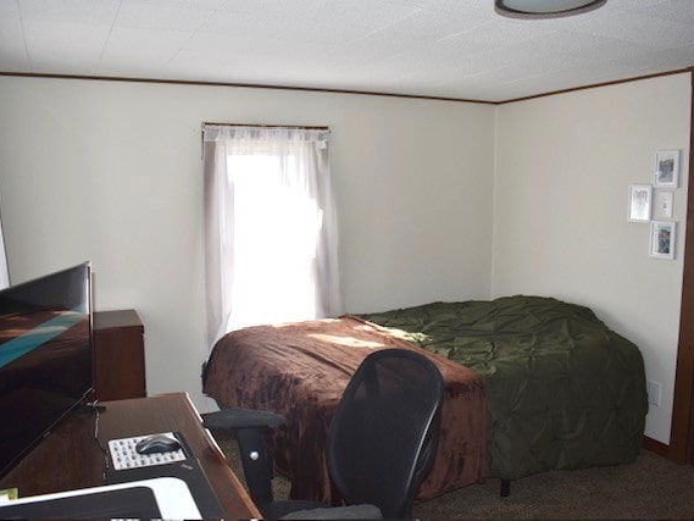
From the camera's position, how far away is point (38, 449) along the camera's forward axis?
1.95 metres

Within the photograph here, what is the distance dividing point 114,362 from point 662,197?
3449 millimetres

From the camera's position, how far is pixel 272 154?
433cm

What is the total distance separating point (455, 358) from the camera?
3445 millimetres

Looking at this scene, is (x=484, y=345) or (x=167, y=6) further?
(x=484, y=345)

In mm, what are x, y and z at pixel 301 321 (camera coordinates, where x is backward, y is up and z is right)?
(-4343, -428, -317)

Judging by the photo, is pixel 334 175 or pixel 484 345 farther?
pixel 334 175

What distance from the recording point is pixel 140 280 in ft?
13.6

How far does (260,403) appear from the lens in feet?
10.7

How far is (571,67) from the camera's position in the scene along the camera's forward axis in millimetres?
3564

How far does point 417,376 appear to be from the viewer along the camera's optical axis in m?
1.92

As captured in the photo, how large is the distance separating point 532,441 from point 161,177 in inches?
111

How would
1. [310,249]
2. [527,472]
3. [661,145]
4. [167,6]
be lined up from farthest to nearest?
[310,249], [661,145], [527,472], [167,6]

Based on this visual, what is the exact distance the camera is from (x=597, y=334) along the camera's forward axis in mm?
3733

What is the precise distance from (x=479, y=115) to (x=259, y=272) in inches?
88.3

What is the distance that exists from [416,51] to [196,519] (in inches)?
101

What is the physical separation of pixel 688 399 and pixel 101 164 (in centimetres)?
388

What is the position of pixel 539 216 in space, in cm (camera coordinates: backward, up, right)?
(-472, 33, 147)

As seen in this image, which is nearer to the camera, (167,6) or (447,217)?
(167,6)

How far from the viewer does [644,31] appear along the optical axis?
2.72m

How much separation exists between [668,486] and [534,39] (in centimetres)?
249

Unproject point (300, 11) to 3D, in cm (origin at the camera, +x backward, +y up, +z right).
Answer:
(-245, 98, -18)

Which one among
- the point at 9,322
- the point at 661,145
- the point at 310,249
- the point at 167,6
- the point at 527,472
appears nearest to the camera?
the point at 9,322
